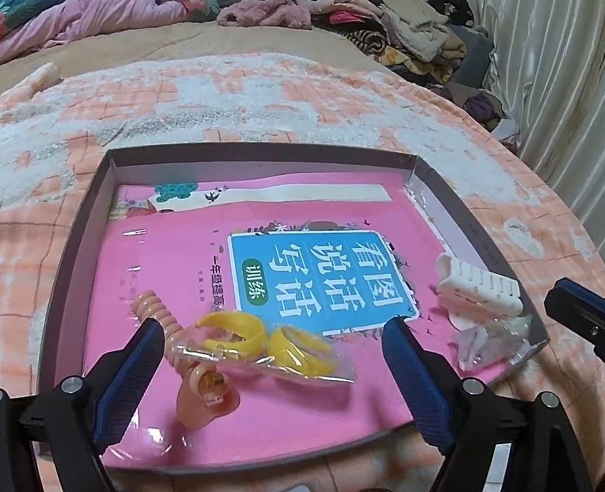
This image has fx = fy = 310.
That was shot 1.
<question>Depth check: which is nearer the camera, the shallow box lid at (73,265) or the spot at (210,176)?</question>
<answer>shallow box lid at (73,265)</answer>
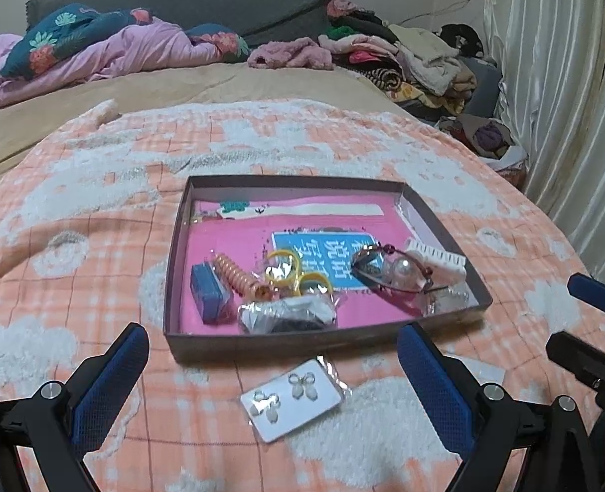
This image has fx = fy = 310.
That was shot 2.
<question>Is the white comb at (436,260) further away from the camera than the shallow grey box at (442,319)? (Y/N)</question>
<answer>Y.</answer>
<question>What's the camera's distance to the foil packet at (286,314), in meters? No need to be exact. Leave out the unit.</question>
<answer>0.23</answer>
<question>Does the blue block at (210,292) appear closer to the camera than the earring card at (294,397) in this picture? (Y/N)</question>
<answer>N.</answer>
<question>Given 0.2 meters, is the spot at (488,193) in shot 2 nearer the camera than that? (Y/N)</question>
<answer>N.</answer>
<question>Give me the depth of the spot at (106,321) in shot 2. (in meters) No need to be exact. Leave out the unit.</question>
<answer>0.23</answer>
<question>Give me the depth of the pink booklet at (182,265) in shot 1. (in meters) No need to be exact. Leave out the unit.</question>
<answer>0.19</answer>
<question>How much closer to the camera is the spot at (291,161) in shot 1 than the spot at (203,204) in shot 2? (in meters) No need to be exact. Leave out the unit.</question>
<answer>0.10</answer>
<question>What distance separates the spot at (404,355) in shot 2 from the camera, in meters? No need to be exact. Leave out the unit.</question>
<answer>0.10</answer>
